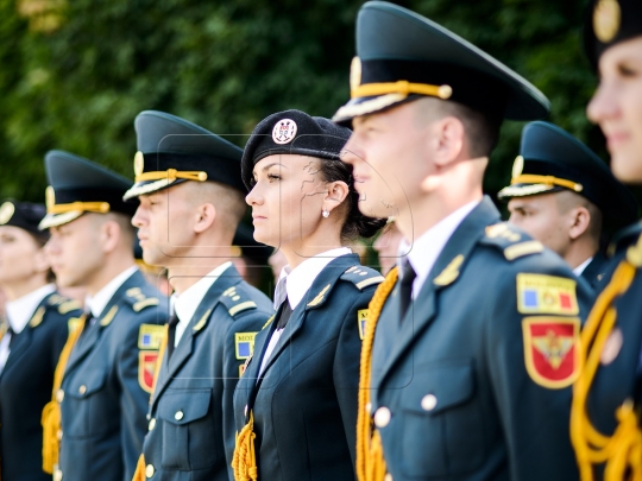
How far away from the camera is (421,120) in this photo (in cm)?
287

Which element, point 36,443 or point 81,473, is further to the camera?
point 36,443

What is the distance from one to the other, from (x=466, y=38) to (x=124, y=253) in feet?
12.5

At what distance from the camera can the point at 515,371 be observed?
2.46 metres

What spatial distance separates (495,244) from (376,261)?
115 inches

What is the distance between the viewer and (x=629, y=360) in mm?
2194

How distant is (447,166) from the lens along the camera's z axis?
9.43 ft

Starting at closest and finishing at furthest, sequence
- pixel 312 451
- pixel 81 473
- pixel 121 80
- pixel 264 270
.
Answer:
pixel 312 451 < pixel 81 473 < pixel 264 270 < pixel 121 80

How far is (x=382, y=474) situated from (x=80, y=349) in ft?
9.34

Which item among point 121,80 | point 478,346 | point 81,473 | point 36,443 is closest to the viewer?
point 478,346

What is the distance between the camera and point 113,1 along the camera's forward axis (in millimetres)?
11076

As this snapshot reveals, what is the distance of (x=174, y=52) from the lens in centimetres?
1062

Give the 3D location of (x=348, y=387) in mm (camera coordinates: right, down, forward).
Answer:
(93, 491, 3408)

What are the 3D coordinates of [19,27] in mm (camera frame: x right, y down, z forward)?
(-4109, -2903, 13810)

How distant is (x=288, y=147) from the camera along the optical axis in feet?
12.8

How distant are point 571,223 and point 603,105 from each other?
243cm

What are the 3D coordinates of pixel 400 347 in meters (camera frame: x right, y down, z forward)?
(0.21, 0.29, 2.76)

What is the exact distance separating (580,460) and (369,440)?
83cm

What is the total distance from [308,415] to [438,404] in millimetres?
982

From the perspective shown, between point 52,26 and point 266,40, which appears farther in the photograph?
point 52,26

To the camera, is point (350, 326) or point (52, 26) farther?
point (52, 26)

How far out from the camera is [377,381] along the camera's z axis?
285 cm

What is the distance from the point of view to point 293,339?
142 inches
